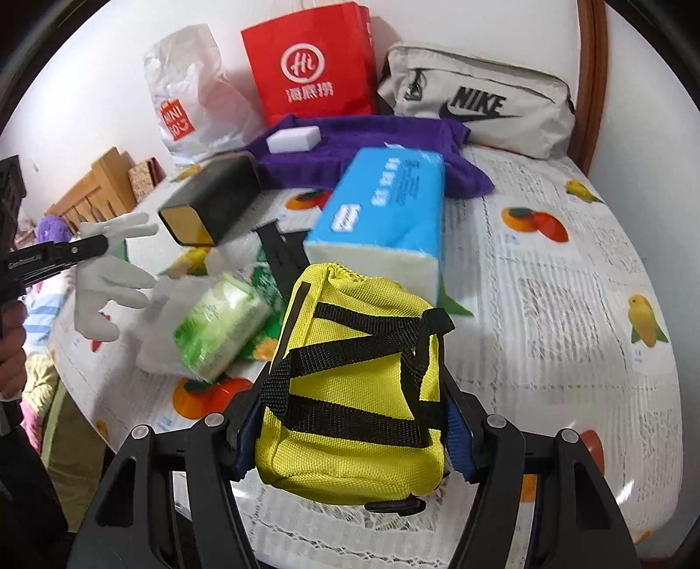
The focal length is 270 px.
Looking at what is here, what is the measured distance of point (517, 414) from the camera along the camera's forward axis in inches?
5.33

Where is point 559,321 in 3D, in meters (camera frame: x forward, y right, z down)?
(0.168, 0.161, 0.019)

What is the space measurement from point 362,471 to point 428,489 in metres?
0.03

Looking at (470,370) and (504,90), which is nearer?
(470,370)

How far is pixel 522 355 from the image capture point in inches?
6.25

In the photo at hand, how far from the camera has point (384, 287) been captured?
128 mm

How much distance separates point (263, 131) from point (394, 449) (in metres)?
0.63

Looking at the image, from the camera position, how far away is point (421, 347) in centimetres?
10.4

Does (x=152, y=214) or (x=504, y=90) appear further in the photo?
(x=152, y=214)

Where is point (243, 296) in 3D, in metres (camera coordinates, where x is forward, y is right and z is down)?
(0.176, -0.078, -0.001)

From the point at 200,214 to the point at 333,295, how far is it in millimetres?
209

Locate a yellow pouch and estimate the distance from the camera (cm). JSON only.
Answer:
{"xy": [357, 385], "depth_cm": 9.5}

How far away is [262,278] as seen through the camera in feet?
0.73

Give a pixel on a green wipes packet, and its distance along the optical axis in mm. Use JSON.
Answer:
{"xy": [220, 324], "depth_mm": 166}

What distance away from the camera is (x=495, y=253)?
21.9 cm

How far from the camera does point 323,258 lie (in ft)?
0.59

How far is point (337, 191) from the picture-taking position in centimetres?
20.3

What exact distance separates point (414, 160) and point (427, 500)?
0.845 ft

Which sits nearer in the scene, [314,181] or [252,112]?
[314,181]
